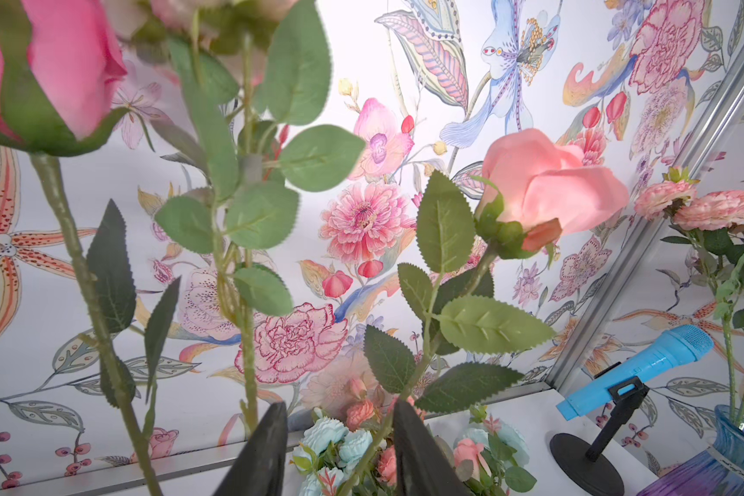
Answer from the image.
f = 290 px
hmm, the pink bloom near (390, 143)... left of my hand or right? The pink bloom near (390, 143)? right.
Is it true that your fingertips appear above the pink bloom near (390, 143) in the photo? No.
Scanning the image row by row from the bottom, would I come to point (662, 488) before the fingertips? Yes.
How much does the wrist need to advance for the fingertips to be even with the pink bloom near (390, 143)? Still 12.1 in.
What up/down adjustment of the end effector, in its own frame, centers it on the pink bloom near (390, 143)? The gripper should go 1.6 in up.
